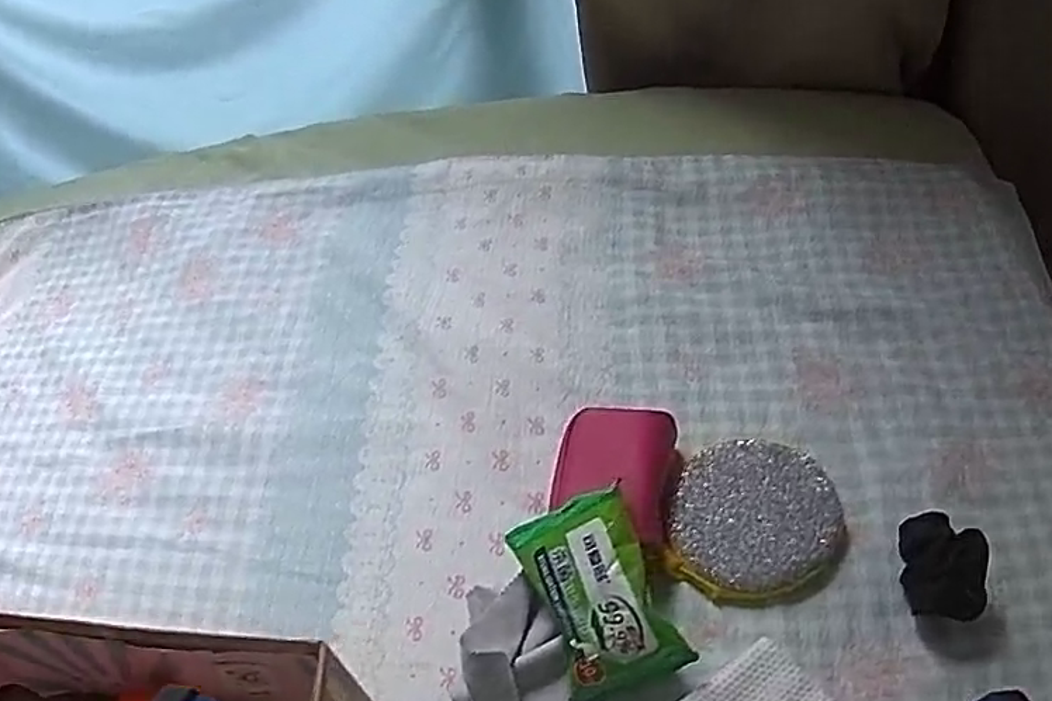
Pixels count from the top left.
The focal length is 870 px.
Operator: With y growing downward, would a filter keeping objects whose y is smaller than the y of the black scrunchie keep the pink pouch?
[A] no
[B] yes
Robot: [B] yes
Operator: Suppose a haze effect is added that grows stronger toward the bottom of the picture; which of the pink pouch or the black scrunchie looks hazier?
[A] the pink pouch
[B] the black scrunchie
Robot: [B] the black scrunchie
Operator: If this photo were mirrored top-to-bottom, would the black scrunchie appear on the left or right of the green wipes pack?
[A] left
[B] right
Robot: [B] right
Operator: If the image is given a quarter turn counterclockwise, would the black scrunchie end up below or above the silver round scrubber?
[A] above
[B] below
Robot: [A] above
Operator: Suppose the image is cut down the middle and the two halves trade places. Would the silver round scrubber then sit in the right-hand half?
[A] yes
[B] no
Robot: [B] no
